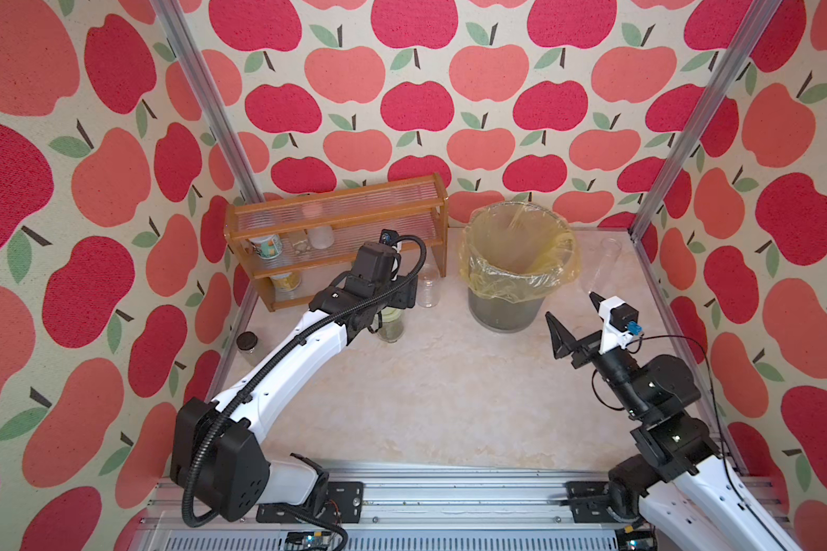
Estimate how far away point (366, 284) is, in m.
0.609
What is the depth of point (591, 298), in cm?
70.3
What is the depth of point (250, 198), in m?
1.139
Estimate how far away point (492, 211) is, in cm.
91.3
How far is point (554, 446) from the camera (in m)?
0.829
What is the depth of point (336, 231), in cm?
99.8
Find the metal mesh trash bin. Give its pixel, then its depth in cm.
(492, 313), 97.3 cm
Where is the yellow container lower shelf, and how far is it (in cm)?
(288, 281), 103.4 cm
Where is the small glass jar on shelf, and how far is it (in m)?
(303, 250), 0.964 m
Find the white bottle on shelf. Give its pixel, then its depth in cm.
(321, 237), 97.1 cm
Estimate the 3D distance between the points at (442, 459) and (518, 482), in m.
0.163
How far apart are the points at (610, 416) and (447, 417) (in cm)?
36.7
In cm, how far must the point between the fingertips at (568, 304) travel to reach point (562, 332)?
8.2
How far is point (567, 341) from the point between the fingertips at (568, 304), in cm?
10.0
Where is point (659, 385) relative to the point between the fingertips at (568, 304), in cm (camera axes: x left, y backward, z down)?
-5.5, 18.4, 8.8
